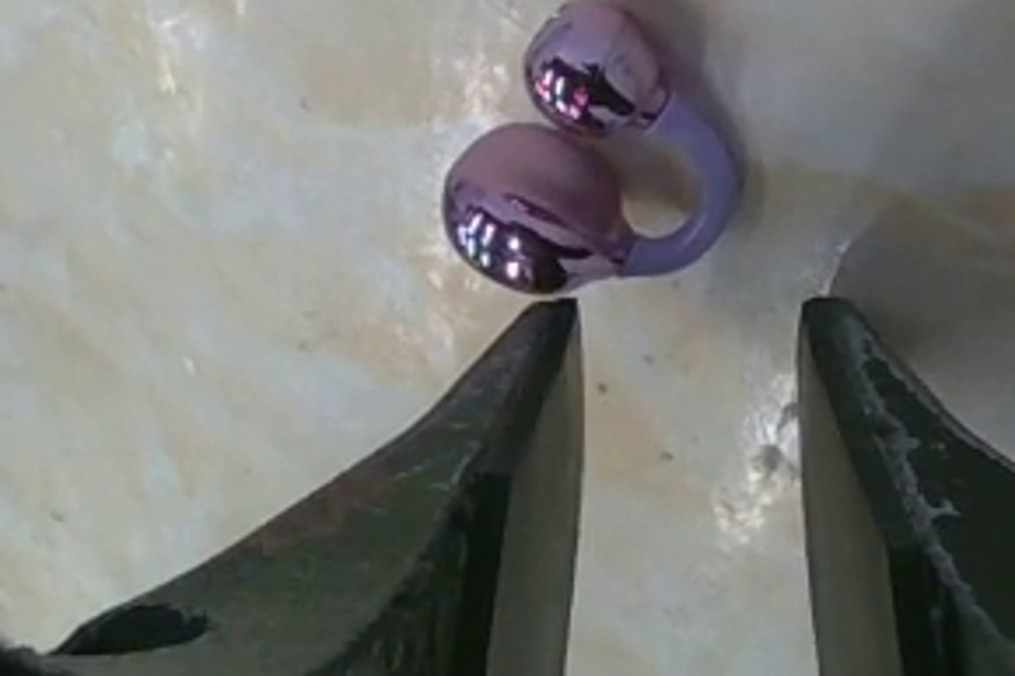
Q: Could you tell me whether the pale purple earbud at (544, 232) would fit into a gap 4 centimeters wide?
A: Yes
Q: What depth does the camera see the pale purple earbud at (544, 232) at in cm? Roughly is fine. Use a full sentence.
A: The pale purple earbud at (544, 232) is at a depth of 14 centimeters.
